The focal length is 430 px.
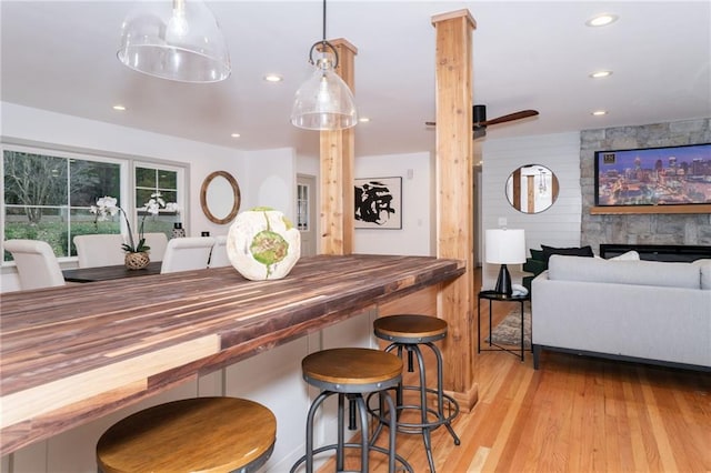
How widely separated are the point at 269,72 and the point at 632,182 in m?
4.80

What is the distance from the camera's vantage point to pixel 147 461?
0.87 meters

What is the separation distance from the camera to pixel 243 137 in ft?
20.8

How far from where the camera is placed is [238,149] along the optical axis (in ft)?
24.4

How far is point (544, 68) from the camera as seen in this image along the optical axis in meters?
3.52

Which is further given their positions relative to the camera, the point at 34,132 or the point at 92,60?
the point at 34,132

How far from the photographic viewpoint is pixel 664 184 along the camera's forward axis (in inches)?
215

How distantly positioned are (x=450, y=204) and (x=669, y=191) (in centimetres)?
444

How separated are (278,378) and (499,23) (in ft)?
8.11

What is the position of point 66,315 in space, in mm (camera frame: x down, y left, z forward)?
(172, 626, 933)

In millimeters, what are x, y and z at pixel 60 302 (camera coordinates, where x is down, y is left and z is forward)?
(170, 761, 1113)

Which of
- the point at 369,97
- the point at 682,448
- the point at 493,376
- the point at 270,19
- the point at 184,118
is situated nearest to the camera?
the point at 682,448

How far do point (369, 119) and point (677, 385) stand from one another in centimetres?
390

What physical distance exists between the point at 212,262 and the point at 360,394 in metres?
2.45

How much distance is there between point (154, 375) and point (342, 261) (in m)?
1.68

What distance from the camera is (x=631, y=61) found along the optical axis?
3.40 m

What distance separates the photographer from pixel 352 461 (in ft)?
6.92

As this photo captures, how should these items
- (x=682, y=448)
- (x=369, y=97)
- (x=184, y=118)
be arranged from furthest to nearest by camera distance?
(x=184, y=118), (x=369, y=97), (x=682, y=448)

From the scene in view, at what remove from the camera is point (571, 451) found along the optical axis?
2.16m

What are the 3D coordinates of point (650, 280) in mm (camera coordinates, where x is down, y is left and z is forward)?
(301, -2026, 2965)

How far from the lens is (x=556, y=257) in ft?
11.0

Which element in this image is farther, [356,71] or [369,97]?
[369,97]

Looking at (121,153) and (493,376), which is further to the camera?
(121,153)
